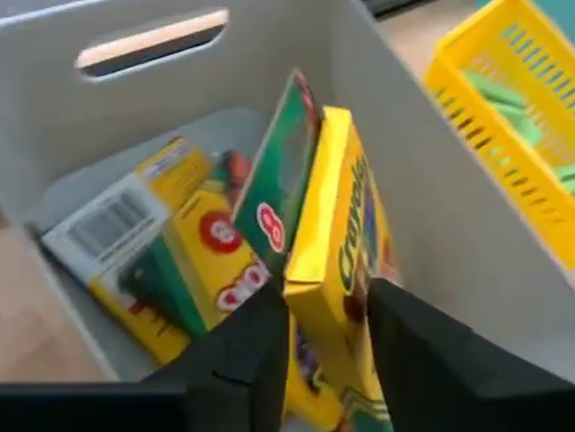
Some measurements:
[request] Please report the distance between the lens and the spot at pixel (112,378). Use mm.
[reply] 114 mm
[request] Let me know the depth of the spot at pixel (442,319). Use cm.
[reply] 8.0 cm
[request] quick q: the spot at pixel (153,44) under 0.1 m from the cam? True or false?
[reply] False
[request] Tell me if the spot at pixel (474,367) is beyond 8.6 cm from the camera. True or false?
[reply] False
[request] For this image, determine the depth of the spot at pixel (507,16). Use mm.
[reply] 272 mm
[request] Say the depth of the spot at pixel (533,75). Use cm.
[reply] 28.2 cm
